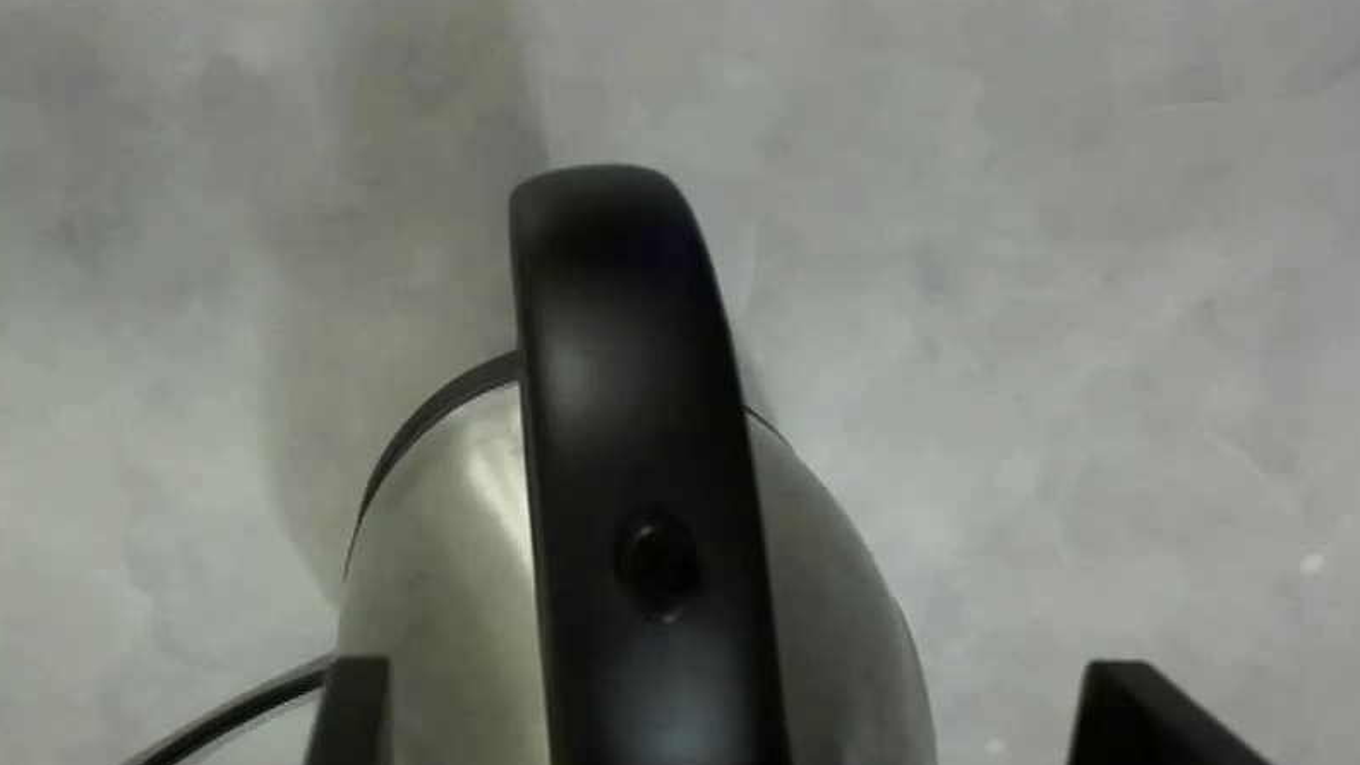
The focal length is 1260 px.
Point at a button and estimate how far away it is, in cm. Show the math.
Location: (659, 565)
Edge pixels: (631, 530), (692, 595)
Size in pixels = sqrt((692 - 631)^2 + (595 - 530)^2) = 89 px
True size: about 1.4 cm
Distance from the camera = focal length * true size / size in pixels = 1260 * 1.4 / 89 = 19.8 cm
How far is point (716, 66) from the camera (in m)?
0.391
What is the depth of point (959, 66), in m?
0.392
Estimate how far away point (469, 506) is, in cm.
29.4
